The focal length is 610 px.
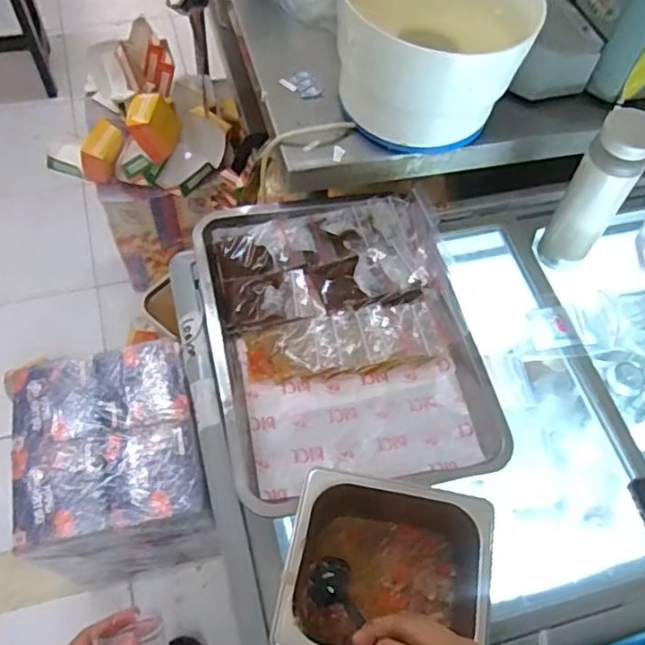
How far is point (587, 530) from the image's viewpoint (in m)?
0.829

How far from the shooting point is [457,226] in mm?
865

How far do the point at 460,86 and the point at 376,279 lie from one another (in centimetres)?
23.2

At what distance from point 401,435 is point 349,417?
0.203 feet

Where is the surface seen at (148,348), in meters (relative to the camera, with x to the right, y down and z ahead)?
(-0.343, 0.054, 1.206)

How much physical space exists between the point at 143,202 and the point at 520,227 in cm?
98.2

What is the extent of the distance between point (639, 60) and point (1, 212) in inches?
68.28

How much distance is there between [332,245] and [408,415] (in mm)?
240

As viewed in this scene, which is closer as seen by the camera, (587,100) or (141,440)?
(587,100)

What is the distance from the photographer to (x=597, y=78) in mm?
814

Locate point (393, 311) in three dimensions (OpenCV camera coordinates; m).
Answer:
(0.086, -0.012, 0.736)

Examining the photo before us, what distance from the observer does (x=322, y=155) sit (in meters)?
0.740

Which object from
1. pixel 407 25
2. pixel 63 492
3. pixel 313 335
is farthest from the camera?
pixel 63 492

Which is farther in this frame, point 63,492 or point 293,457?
point 63,492

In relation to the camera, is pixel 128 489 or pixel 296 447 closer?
pixel 296 447

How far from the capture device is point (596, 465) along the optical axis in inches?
35.55

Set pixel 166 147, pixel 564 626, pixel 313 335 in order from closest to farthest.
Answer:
pixel 564 626 → pixel 313 335 → pixel 166 147

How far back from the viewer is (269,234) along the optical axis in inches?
30.54

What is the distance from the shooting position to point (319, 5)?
0.856 meters

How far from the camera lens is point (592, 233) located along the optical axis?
30.57 inches

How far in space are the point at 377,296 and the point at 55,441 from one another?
2.293ft

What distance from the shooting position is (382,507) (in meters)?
0.591

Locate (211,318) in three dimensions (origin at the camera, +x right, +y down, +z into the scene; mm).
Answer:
(-124, -2, 685)
